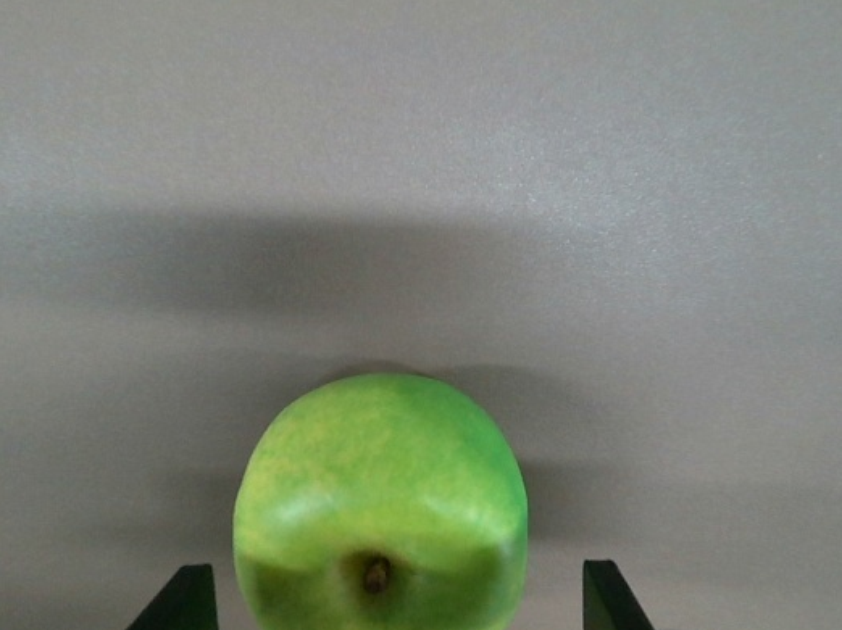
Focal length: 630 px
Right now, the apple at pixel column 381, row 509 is 3 centimeters from the gripper tips.
